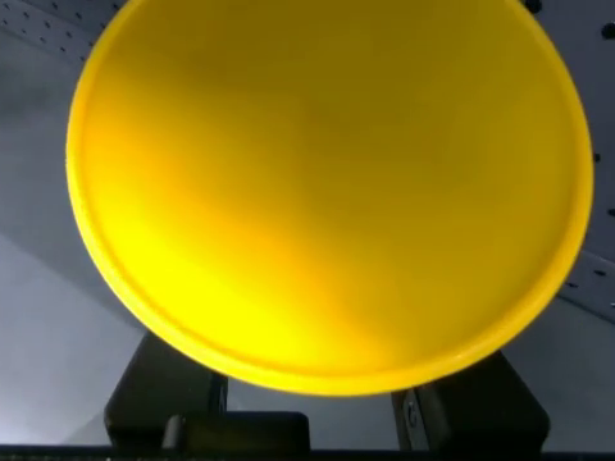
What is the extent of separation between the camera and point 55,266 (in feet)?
0.82

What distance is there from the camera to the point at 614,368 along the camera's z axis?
228 millimetres

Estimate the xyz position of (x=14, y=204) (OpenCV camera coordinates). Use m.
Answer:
(-0.205, -0.018, 0.273)

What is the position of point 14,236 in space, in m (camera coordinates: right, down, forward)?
(-0.196, 0.004, 0.261)

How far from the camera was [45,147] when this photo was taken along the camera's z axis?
295 mm

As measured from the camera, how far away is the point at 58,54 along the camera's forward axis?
32.2 cm

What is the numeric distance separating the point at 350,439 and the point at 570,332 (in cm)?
13.0

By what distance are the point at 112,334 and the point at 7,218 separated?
4.78 inches

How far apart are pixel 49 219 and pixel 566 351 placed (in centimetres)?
31.8

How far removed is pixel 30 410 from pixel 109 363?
47 millimetres

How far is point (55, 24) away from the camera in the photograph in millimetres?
297

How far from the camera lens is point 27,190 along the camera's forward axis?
0.28 meters

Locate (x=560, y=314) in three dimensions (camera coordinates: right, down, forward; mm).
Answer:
(135, 46, 241)

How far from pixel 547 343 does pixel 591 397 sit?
0.096ft

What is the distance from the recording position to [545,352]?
0.762 feet

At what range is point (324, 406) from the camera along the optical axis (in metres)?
0.22

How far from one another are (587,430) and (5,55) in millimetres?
482

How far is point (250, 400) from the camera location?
21.6cm
